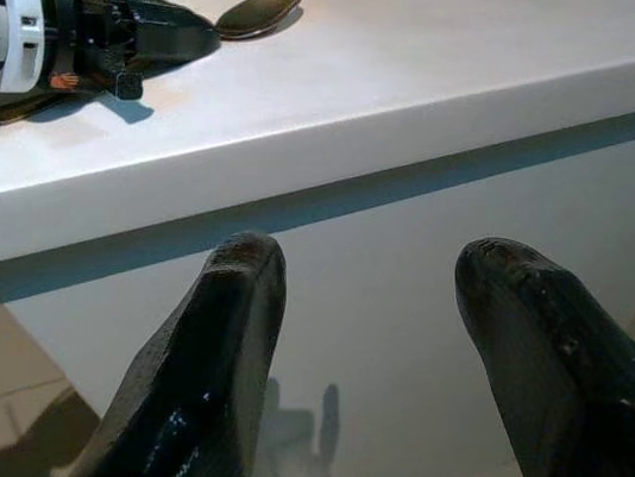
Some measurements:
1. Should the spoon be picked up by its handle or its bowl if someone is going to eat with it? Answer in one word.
Handle
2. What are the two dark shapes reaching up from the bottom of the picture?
They are the black fingers of the gripper.
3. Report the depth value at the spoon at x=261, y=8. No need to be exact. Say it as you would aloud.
twenty-nine centimetres
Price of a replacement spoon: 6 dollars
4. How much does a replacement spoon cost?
A replacement spoon costs 6 dollars.
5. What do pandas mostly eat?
Bamboo
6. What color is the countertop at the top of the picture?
White
